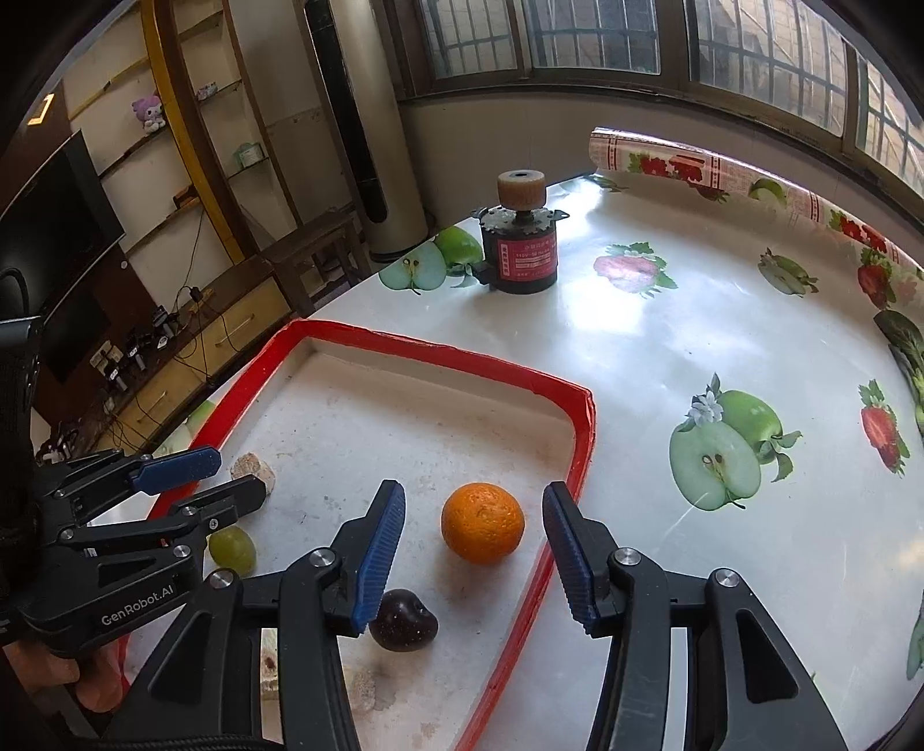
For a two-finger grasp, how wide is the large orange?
A gripper closing on the large orange needs an opening of about 34 mm.
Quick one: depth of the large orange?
The large orange is at a depth of 132 mm.
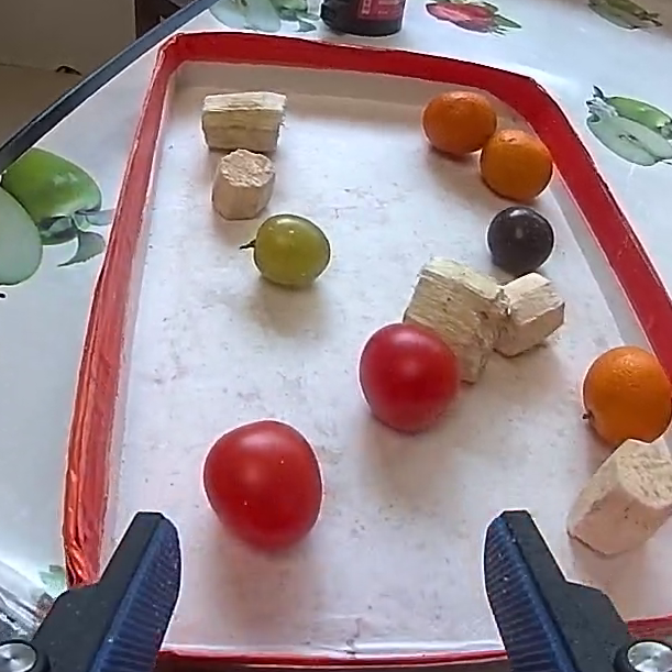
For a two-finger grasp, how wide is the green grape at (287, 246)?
A gripper closing on the green grape at (287, 246) needs an opening of about 28 mm.
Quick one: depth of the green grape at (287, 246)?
The green grape at (287, 246) is at a depth of 237 mm.
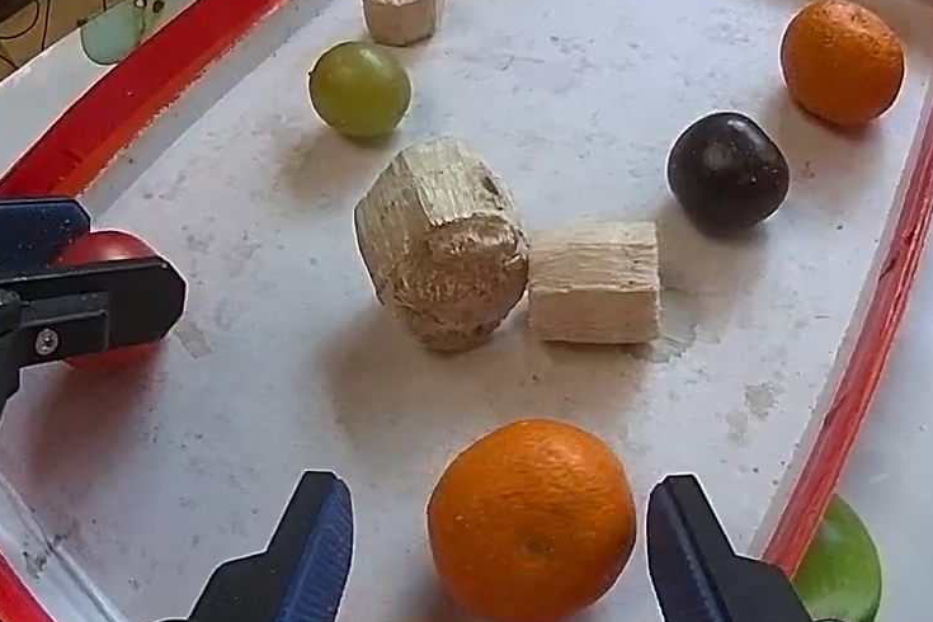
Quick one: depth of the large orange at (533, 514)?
The large orange at (533, 514) is at a depth of 118 mm.
